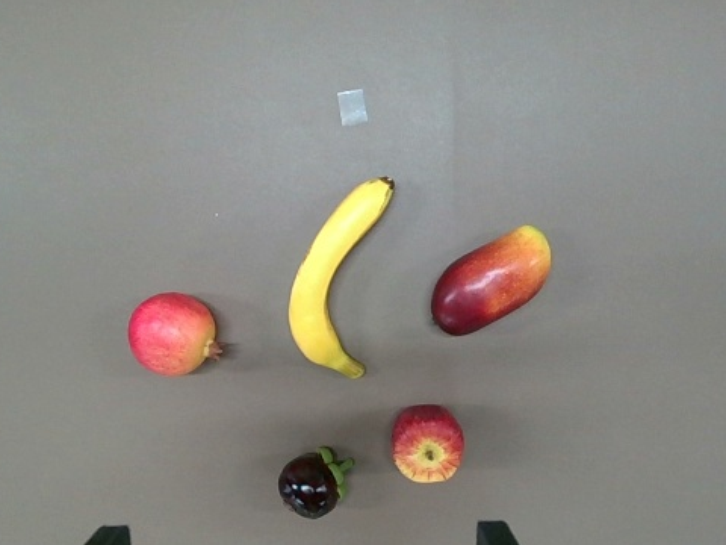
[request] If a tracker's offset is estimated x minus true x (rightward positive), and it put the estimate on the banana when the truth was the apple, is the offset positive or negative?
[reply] negative
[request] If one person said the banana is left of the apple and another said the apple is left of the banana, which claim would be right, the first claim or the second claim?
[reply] the first claim
